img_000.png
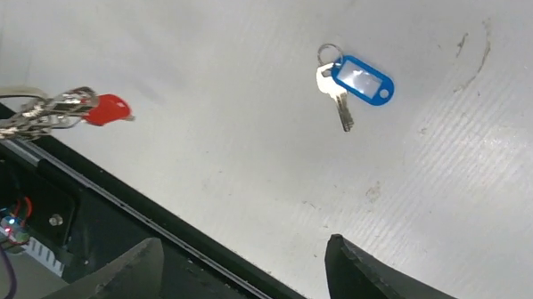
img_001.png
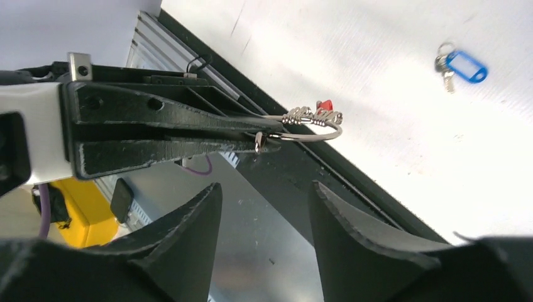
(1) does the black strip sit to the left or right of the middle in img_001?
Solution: right
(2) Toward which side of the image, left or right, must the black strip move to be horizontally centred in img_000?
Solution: right
